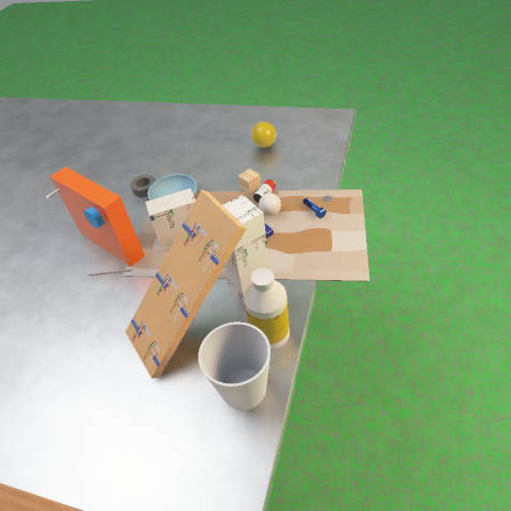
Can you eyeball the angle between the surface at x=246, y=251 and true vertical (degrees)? Approx. 0°.
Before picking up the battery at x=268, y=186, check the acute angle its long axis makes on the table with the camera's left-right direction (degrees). Approx. 59°.
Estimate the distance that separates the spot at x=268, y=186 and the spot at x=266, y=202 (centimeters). Approx. 6.8 cm.
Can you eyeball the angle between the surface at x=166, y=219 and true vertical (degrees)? Approx. 0°.
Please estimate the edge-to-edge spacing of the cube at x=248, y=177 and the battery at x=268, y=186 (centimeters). Approx. 1.0 cm.
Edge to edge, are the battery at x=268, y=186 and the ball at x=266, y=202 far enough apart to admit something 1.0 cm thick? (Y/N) N.
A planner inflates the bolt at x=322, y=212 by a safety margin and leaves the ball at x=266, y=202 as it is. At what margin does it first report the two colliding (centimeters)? Approx. 4.5 cm.
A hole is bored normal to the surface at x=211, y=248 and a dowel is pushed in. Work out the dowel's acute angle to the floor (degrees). Approx. 44°.
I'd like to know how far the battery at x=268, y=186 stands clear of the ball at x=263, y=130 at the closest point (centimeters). Approx. 13.4 cm.
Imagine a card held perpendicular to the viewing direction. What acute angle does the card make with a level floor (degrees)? Approx. 44°.
